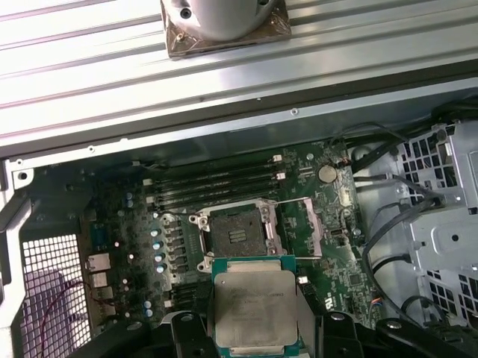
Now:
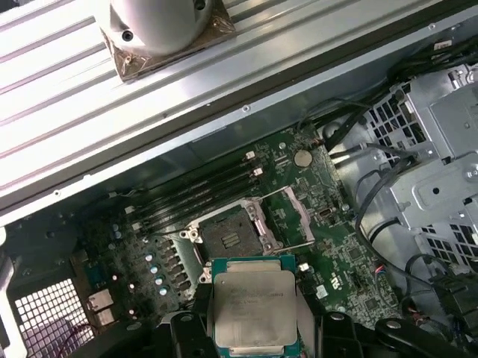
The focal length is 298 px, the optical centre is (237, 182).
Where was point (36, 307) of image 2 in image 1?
[40, 254]
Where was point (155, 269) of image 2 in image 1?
[157, 246]
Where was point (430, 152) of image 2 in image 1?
[458, 198]
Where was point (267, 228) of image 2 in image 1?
[276, 233]
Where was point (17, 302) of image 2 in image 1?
[24, 244]
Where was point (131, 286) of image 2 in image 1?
[131, 256]
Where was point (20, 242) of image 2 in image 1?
[42, 187]
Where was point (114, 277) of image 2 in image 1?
[116, 244]
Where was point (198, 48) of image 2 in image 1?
[250, 42]
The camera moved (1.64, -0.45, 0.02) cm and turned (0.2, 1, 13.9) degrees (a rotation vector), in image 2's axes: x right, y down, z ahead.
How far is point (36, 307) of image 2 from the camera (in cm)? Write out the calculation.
Match in image 1: (40, 254)
Lens distortion: small
With the camera's turn undone = (40, 254) rotated by (-0.2, -1, -13.9) degrees = (56, 302)
Disparity in x = 56 - 36 = 20 px
Pixels from centre = 56 - 237 = -181 px
Depth = (focal length * move right - pixels from centre * move ahead) / disparity = (298 * 1.64 - (-181) * 0.02) / 20 = (488.72 - (-3.62)) / 20 = 492.34 / 20 = 24.6 cm
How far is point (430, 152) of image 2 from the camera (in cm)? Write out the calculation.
Match in image 1: (458, 198)
Lens distortion: small
With the camera's turn undone = (458, 198) rotated by (-0.2, -1, -13.9) degrees = (448, 147)
Disparity in x = 448 - 430 = 18 px
Pixels from centre = 448 - 237 = 211 px
Depth = (focal length * move right - pixels from centre * move ahead) / disparity = (298 * 1.64 - 211 * 0.02) / 18 = (488.72 - 4.22) / 18 = 484.5 / 18 = 26.9 cm
